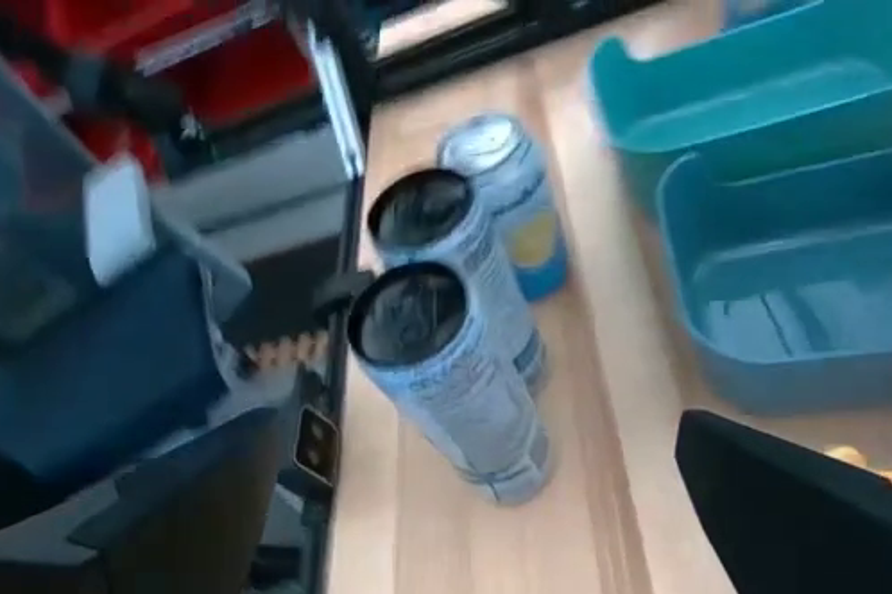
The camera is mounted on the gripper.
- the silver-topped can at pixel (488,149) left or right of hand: right
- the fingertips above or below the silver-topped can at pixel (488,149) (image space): below
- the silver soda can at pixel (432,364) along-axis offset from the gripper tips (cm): 11.0
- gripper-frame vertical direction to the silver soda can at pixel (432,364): down
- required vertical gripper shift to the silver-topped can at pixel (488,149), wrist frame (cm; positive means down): -3.4
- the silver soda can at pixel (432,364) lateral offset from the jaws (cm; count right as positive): -0.8
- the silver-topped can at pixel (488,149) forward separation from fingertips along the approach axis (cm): 25.3
